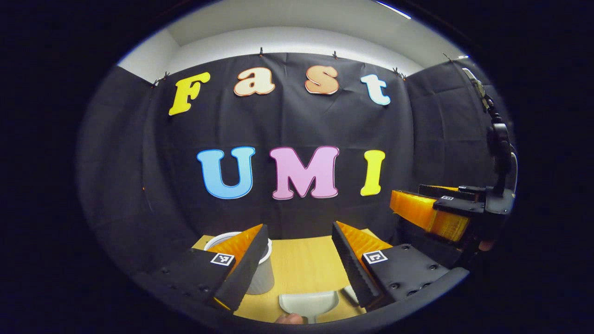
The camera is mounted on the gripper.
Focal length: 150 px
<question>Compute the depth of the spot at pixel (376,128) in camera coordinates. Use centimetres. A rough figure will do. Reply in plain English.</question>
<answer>Measured from the camera, the spot at pixel (376,128) is 50 cm away.</answer>
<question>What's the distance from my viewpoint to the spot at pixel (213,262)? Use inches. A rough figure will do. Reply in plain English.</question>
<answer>Seen from the camera, the spot at pixel (213,262) lies at a depth of 2 in.</answer>
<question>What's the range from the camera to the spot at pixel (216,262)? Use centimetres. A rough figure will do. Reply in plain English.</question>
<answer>Measured from the camera, the spot at pixel (216,262) is 6 cm away.</answer>
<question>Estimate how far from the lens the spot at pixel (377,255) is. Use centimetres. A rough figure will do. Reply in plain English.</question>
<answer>In camera coordinates, the spot at pixel (377,255) has a depth of 6 cm.</answer>
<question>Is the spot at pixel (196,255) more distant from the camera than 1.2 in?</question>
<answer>yes</answer>
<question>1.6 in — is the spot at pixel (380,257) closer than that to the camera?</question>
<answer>no</answer>
